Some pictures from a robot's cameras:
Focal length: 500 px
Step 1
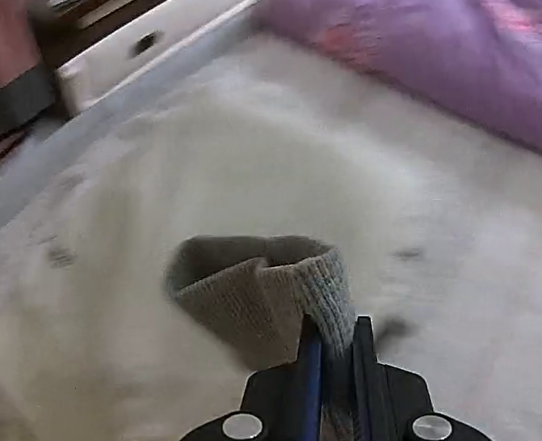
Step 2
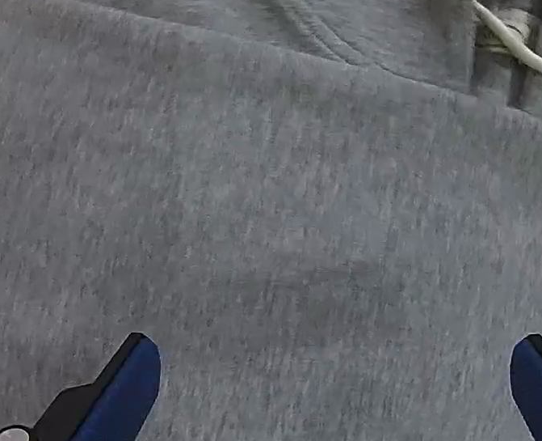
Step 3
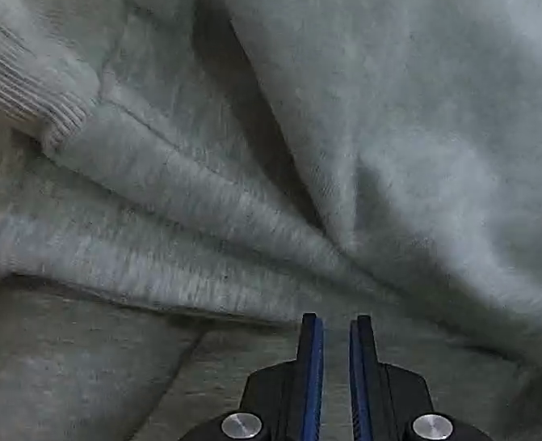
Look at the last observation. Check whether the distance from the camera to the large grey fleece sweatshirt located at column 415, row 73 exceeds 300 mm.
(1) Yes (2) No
(2) No
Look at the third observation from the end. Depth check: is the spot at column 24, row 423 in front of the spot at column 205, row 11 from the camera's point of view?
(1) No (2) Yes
(2) Yes
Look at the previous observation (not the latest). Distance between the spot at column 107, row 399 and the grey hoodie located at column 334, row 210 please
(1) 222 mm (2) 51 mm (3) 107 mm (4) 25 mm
(3) 107 mm
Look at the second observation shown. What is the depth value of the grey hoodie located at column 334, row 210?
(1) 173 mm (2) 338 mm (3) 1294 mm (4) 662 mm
(1) 173 mm
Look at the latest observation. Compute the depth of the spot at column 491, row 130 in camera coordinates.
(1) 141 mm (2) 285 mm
(1) 141 mm
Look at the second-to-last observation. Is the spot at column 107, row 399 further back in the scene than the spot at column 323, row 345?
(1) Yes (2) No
(2) No
